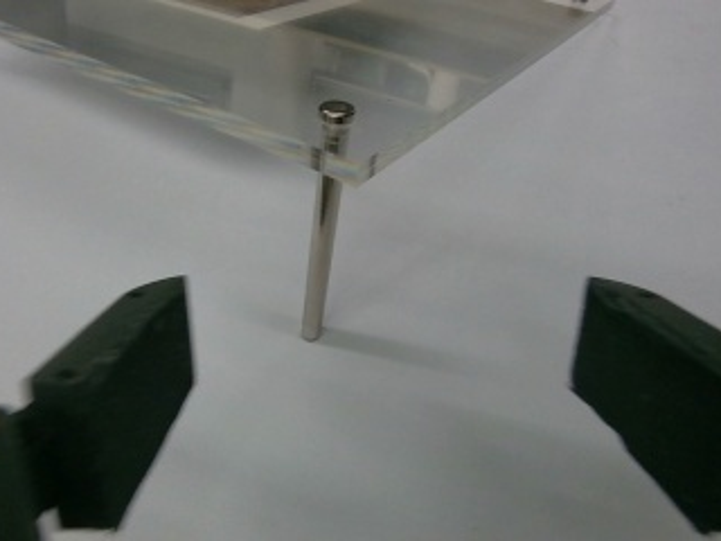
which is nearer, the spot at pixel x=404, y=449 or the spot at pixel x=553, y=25 The spot at pixel x=404, y=449
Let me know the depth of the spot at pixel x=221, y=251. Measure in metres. 0.166 m
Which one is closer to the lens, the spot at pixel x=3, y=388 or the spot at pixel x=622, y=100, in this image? The spot at pixel x=3, y=388
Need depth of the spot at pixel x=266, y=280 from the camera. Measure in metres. 0.158 m
